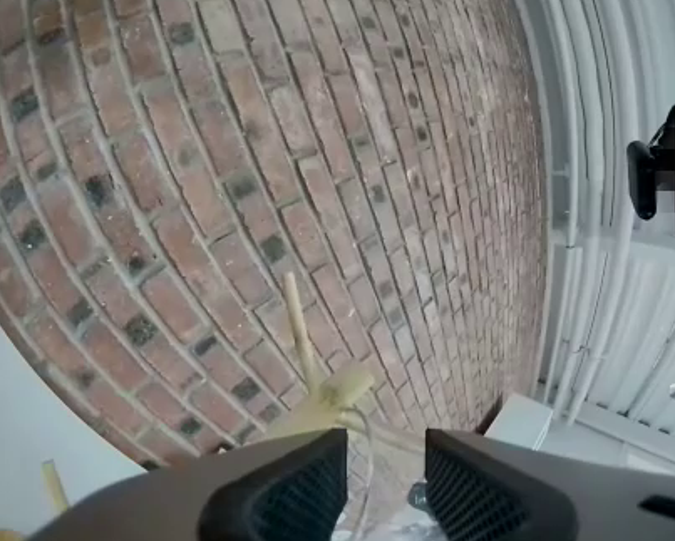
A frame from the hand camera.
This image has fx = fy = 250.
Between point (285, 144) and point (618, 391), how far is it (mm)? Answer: The segment joining point (618, 391) and point (285, 144) has a length of 3164 millimeters.
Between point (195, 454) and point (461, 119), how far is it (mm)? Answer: The segment joining point (461, 119) and point (195, 454) has a length of 991 millimeters.
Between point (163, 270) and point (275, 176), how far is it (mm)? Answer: The segment joining point (275, 176) and point (163, 270) has a length of 213 millimeters.
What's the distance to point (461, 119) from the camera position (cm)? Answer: Seen from the camera, point (461, 119) lies at a depth of 61.7 centimeters.
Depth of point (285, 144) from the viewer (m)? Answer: From where the picture was taken, point (285, 144) is about 0.401 meters away.
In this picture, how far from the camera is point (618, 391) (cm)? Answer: In this image, the depth of point (618, 391) is roughly 131.6 centimeters.
